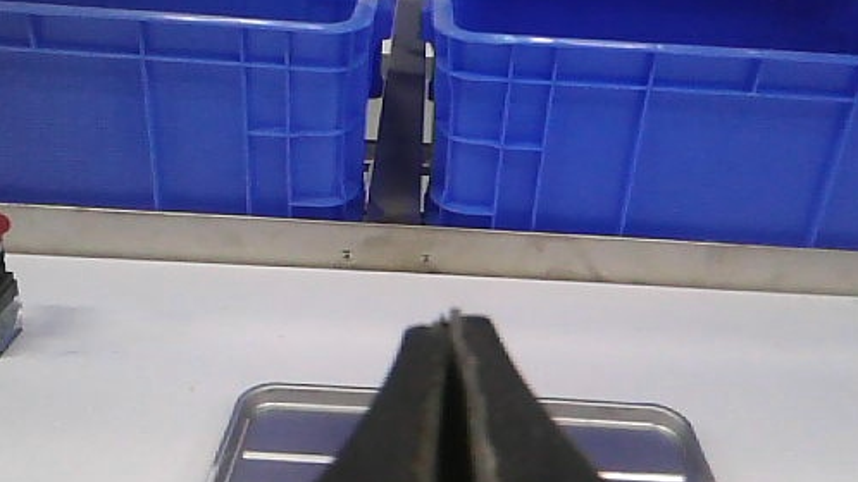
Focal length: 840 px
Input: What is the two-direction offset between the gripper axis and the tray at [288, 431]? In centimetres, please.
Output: left: 7.6, then down: 20.8
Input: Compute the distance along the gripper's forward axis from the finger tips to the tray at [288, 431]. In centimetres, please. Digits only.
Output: 25.1
